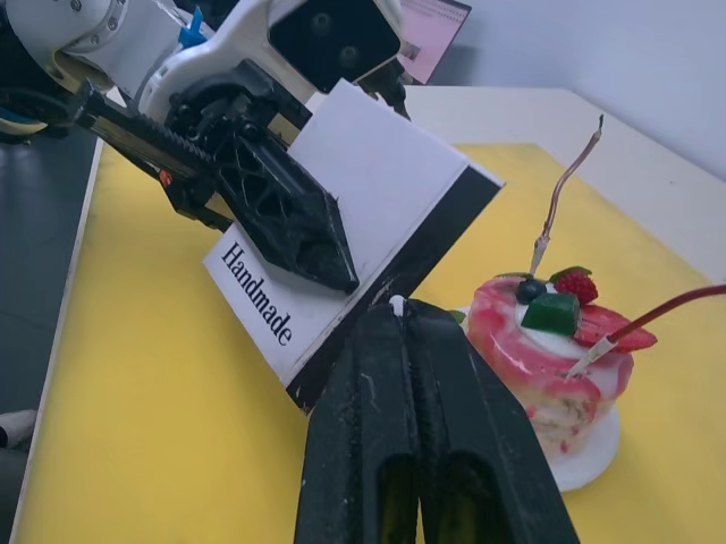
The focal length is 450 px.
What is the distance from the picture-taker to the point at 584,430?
20.8 cm

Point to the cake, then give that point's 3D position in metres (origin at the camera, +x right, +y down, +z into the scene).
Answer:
(550, 368), at (0.083, 0.045, 0.195)

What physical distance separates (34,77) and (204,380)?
0.599 ft

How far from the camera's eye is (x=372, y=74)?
0.194 meters

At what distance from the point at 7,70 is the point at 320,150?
19.4cm

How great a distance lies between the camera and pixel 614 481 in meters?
0.231

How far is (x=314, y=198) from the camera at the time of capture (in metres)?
0.134

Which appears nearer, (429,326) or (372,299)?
(429,326)

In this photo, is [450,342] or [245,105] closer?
[450,342]

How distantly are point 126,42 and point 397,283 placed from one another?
0.192m

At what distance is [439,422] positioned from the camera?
2.46 inches

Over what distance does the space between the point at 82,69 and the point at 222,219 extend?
0.142m

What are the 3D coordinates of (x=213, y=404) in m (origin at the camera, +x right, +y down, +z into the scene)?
(-0.077, 0.070, 0.229)

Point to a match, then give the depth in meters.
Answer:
(397, 304), 0.100 meters

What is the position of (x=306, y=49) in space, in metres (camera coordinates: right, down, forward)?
(-0.022, -0.087, 0.174)

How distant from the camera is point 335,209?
13.3 cm

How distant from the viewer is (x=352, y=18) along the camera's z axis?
0.167 metres

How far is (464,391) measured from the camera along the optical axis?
66mm

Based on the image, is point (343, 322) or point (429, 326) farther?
point (343, 322)
